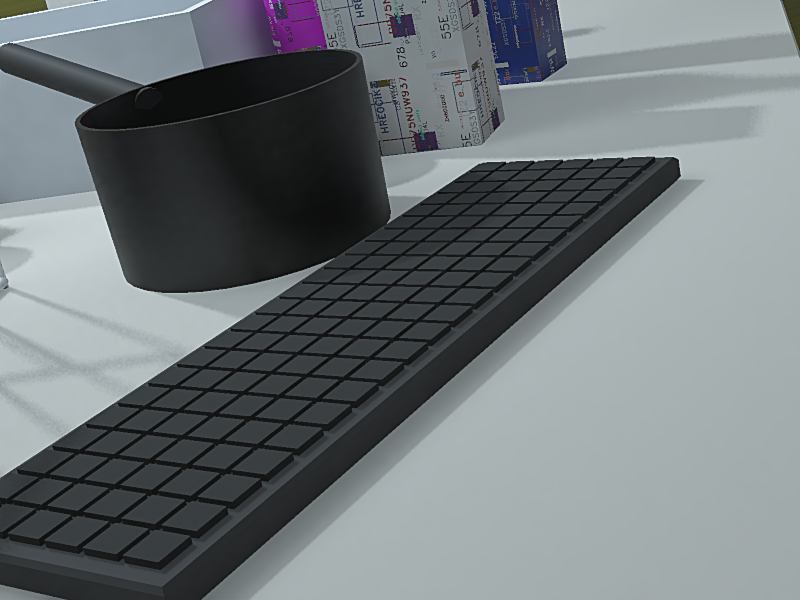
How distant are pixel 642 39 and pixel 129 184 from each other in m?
0.567

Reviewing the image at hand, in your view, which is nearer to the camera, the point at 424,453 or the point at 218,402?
the point at 424,453

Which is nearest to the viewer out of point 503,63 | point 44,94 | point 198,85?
point 198,85

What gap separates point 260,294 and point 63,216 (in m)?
0.312

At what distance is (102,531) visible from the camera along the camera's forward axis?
1.493 feet

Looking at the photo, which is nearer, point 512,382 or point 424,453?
point 424,453

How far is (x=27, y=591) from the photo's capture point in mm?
459

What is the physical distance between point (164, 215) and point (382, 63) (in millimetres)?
249

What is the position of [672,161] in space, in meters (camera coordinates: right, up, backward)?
(0.151, 0.077, -0.735)

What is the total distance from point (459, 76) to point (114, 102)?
231mm

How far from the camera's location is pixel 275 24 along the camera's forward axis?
1.033 metres

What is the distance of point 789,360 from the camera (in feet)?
1.658

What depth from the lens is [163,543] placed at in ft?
1.427

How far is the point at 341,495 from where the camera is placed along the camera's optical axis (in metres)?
0.477

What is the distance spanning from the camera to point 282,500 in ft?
1.509

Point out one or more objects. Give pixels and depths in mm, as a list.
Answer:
- keyboard [304, 385]: 534 mm

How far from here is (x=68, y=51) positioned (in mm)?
978

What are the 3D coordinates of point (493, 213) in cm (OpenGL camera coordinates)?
(4.9, 4.6, -69.9)
